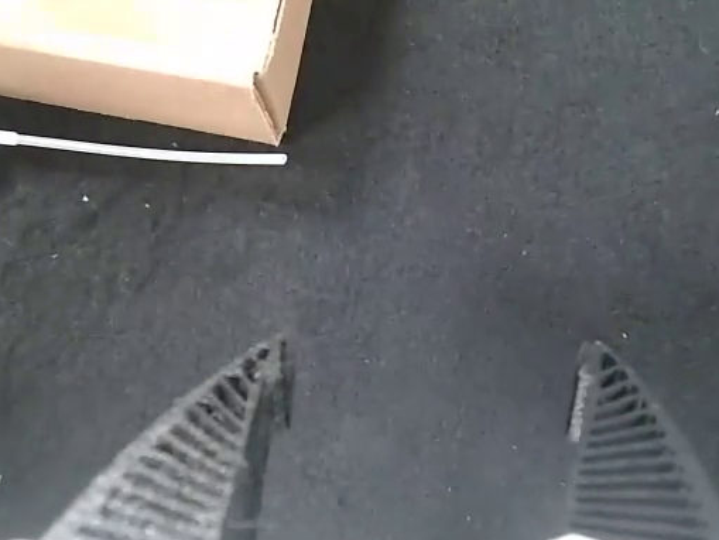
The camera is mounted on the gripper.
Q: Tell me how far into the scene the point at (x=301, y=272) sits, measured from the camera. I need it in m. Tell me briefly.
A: The camera sees the point at (x=301, y=272) at a depth of 0.21 m.
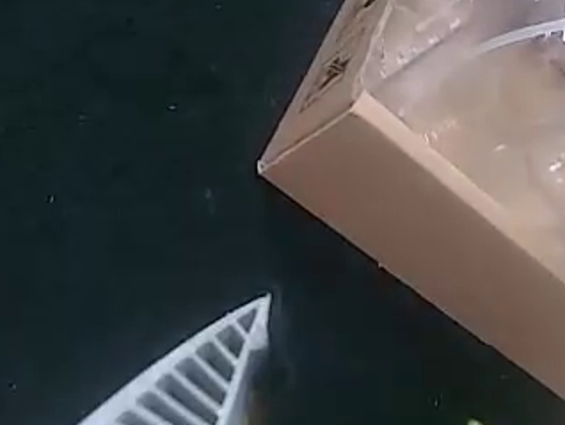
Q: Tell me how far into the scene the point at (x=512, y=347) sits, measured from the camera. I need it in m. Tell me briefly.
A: The camera sees the point at (x=512, y=347) at a depth of 0.27 m.
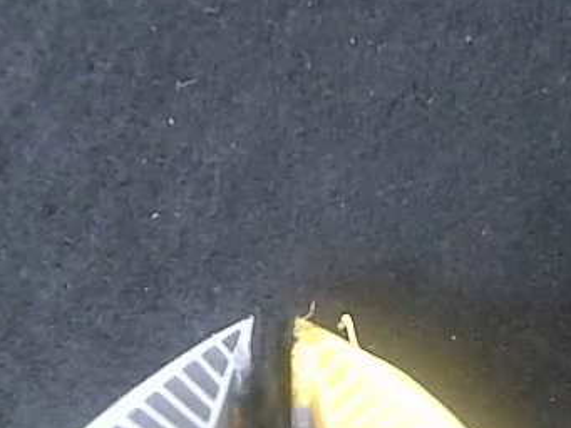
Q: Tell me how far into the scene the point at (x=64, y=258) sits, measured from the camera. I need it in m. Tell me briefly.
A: The camera sees the point at (x=64, y=258) at a depth of 0.14 m.
